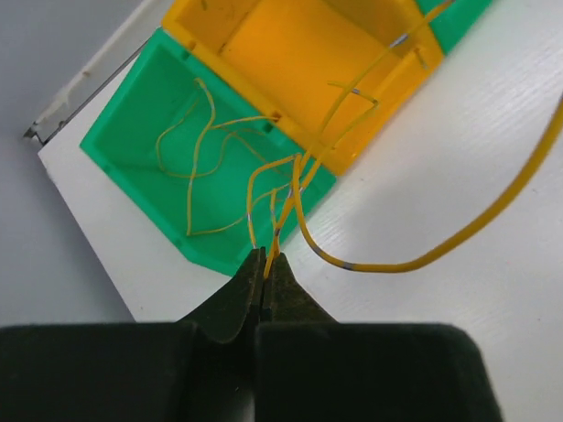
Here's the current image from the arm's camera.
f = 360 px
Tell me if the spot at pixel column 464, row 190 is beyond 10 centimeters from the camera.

Yep.

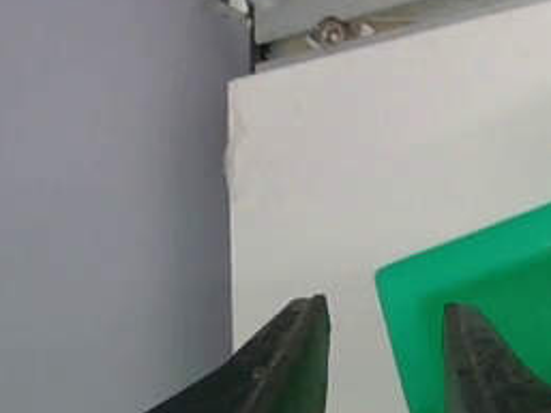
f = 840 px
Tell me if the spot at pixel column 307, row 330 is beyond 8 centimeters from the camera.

Yep.

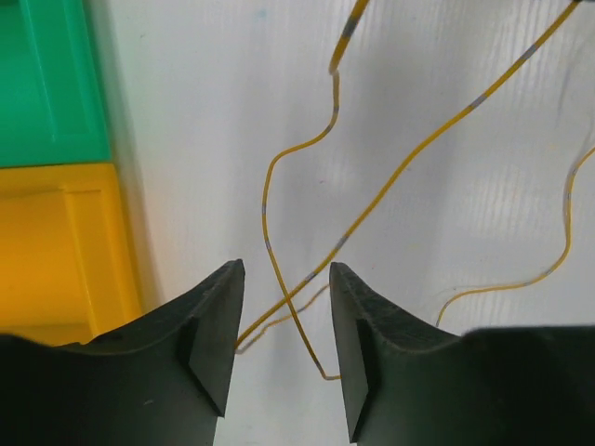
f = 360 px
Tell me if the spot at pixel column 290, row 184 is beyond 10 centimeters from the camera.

Yep.

